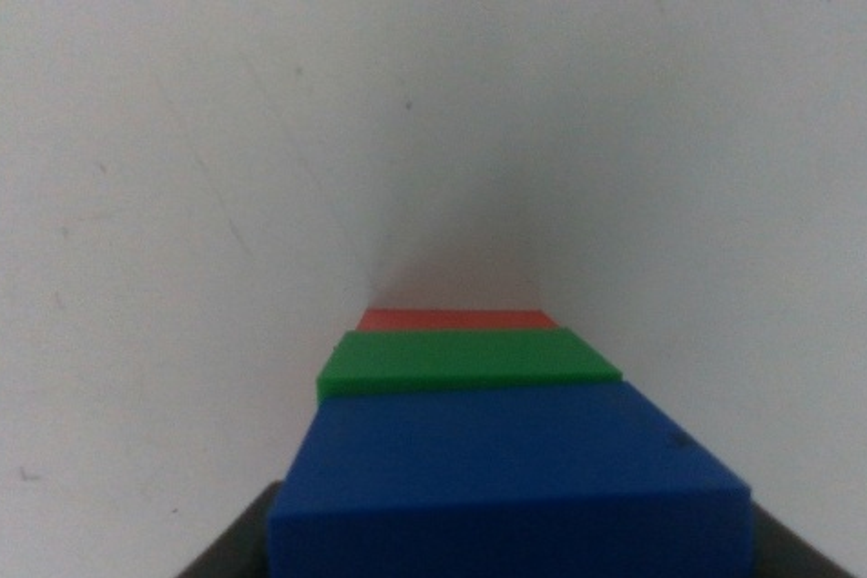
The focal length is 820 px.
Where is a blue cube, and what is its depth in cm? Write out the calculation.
Position in the image: (509, 529)
Edges: (268, 519), (749, 519)
Apparent size = 749 - 268 = 481 px
True size: about 5.7 cm
Depth = focal length * true size / apparent size = 820 * 5.7 / 481 = 9.7 cm
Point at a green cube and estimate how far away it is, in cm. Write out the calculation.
Position in the image: (463, 361)
Edges: (325, 367), (592, 349)
Apparent size = sqrt((592 - 325)^2 + (367 - 349)^2) = 268 px
True size: about 6.0 cm
Depth = focal length * true size / apparent size = 820 * 6.0 / 268 = 18.4 cm
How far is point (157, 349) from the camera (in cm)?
22.8
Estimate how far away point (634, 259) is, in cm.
23.4
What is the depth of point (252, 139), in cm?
22.1
